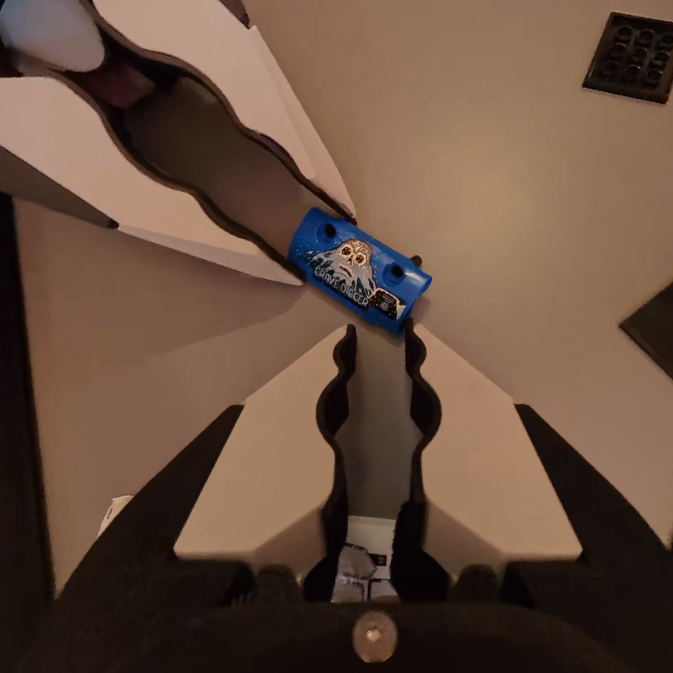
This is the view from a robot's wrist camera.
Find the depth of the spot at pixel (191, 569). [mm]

61 millimeters

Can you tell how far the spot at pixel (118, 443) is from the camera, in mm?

177 millimeters

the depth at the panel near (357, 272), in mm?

149 millimeters

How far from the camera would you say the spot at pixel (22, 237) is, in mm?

217 millimeters

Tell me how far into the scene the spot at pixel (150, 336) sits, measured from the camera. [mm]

185 millimeters

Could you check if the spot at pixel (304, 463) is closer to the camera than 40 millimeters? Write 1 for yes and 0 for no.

0

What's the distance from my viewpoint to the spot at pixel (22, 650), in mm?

155 millimeters

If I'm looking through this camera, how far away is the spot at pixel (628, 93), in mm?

148 millimeters

